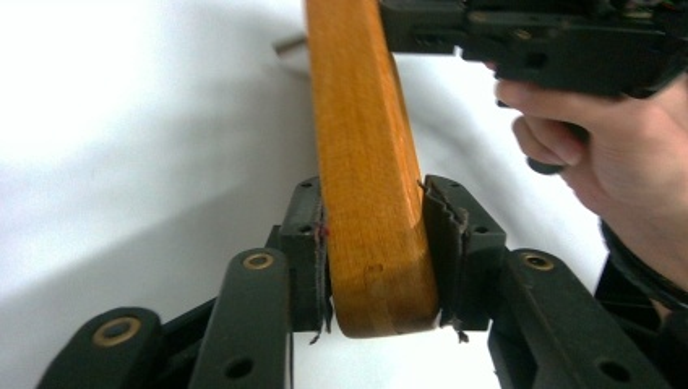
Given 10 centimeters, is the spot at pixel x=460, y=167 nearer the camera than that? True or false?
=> False.
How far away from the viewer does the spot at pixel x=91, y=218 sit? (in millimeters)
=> ~125 millimeters.
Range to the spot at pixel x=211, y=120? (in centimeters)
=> ~16.7 centimeters.
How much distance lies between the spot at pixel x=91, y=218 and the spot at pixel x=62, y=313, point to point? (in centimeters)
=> ~3.3 centimeters.
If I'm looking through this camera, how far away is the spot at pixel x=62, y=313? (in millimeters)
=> ~111 millimeters.
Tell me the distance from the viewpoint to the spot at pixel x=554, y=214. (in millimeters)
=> ~313 millimeters.
